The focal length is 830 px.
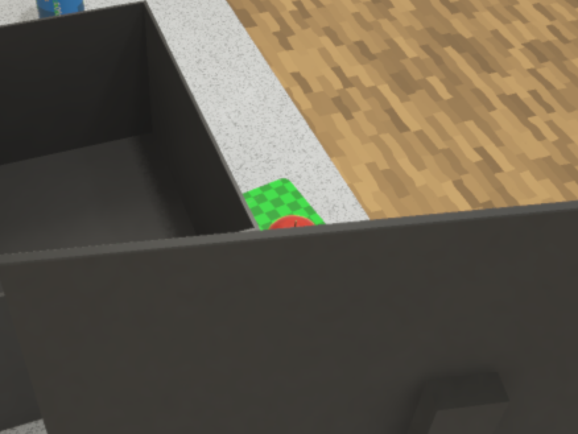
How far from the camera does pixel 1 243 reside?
1.02 metres

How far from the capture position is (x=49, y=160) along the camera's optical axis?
1.12 meters

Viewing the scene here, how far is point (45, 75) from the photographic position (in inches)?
40.74

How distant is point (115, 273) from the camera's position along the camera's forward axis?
0.46m

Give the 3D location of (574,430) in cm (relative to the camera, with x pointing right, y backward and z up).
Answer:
(24.9, -73.5, -18.6)

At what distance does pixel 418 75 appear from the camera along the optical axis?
2.84 meters

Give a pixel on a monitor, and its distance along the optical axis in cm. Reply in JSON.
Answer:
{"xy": [396, 372], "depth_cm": 60.1}

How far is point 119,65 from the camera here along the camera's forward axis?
1068mm

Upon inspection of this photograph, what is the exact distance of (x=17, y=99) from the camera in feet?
3.43

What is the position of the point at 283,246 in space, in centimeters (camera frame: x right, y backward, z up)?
(-0.4, -46.9, -1.6)

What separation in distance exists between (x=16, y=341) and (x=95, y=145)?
44.7 cm

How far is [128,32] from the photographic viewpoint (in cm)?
103.7
